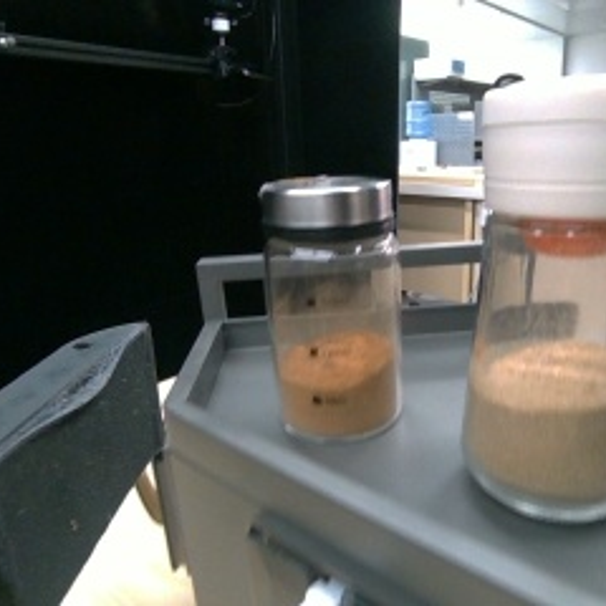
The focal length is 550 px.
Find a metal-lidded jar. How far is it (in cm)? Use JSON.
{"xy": [329, 309], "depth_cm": 20.7}
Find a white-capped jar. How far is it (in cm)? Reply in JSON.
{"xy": [564, 304], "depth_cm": 15.3}
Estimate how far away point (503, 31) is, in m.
4.452
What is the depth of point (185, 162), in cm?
150.5
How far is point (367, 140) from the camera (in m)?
1.371
